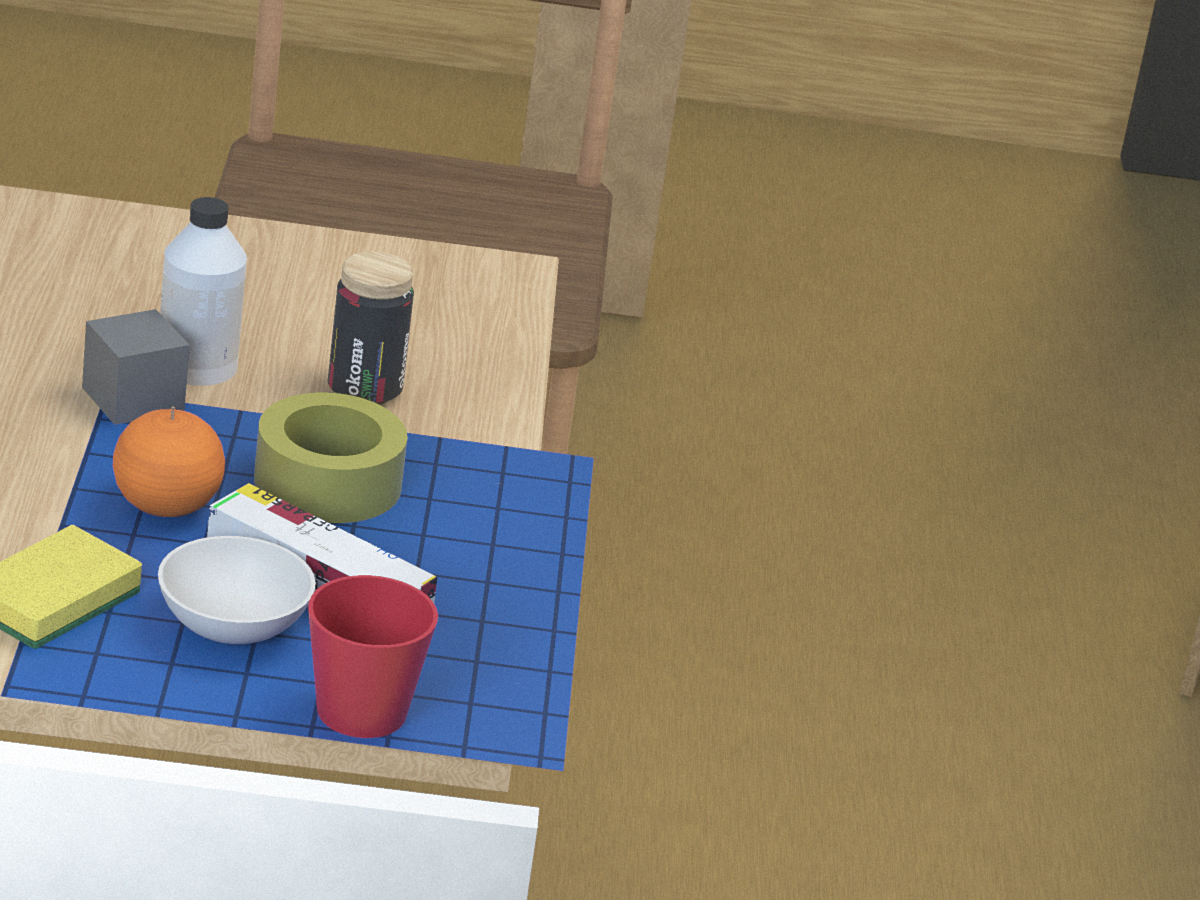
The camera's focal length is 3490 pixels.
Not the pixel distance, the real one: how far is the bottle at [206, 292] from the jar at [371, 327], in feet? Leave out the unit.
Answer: 0.4
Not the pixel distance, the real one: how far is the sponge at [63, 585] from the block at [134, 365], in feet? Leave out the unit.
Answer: 0.9
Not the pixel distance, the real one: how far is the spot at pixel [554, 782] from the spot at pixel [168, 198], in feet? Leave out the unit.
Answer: 4.5
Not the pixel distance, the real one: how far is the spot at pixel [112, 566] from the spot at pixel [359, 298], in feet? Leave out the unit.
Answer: 1.2
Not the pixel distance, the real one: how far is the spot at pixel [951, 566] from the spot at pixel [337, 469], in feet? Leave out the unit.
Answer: 5.8
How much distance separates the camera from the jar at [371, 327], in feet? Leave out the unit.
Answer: 9.1
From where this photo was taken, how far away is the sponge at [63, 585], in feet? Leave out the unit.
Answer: 8.2
